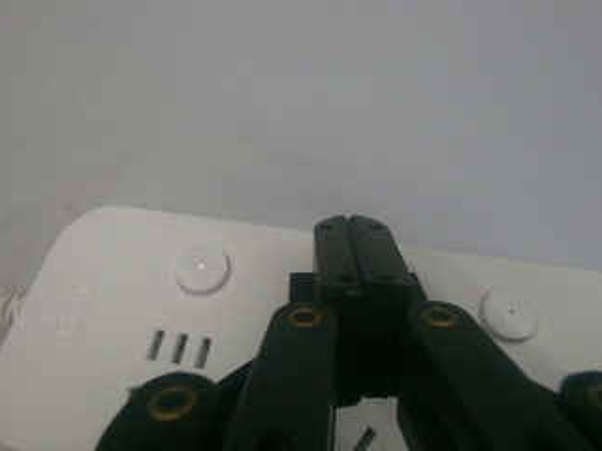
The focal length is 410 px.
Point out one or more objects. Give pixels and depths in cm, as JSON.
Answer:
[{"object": "power strip", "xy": [508, 311], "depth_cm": 10.7}]

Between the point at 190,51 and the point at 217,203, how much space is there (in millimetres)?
87

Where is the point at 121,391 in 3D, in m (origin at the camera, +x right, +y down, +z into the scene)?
(-0.044, 0.041, 0.100)

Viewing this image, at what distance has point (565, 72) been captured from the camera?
0.625 feet

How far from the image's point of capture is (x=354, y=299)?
7.7cm

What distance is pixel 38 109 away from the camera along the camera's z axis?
181mm

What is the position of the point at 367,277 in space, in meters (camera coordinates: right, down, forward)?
(0.013, 0.010, 0.078)

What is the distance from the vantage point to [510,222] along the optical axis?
0.509 ft

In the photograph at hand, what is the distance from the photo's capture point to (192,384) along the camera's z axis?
6.0cm

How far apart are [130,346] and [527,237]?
0.460ft

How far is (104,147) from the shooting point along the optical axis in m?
0.171

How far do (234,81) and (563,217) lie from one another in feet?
0.491

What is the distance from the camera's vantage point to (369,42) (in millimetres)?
200

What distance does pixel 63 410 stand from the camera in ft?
0.319

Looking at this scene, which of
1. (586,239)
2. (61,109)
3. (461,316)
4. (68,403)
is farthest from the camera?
(61,109)

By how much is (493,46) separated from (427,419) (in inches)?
7.61

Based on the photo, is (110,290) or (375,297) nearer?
(375,297)

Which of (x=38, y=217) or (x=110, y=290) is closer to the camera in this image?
(x=110, y=290)
